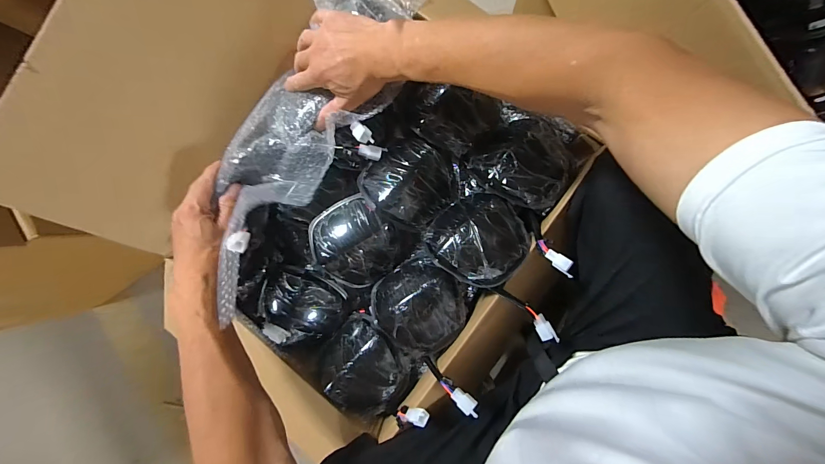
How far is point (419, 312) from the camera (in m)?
0.464
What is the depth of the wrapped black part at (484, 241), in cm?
46.1
